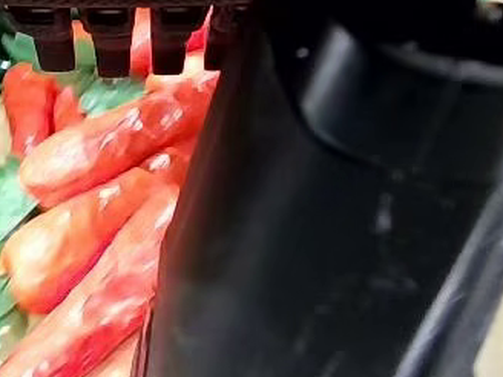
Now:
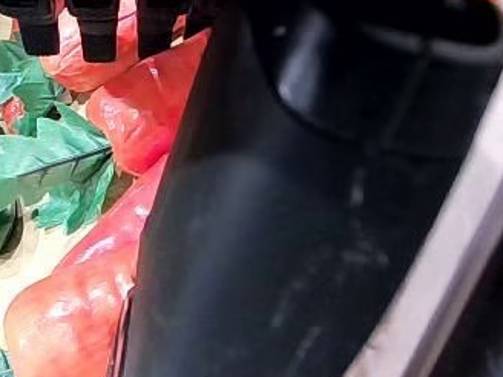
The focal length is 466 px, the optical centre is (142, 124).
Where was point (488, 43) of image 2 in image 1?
on the gripper
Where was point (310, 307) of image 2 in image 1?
on the gripper
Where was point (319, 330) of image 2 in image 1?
on the gripper
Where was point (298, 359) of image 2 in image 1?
on the gripper
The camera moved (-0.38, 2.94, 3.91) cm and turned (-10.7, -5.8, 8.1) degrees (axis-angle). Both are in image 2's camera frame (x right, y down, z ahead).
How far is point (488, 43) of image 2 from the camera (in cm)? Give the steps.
Same point in image 1: it moves with the camera, so can't triangulate
Depth ≈ 5.3 cm
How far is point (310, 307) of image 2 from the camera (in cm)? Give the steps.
Same point in image 1: it moves with the camera, so can't triangulate
Depth ≈ 6.2 cm
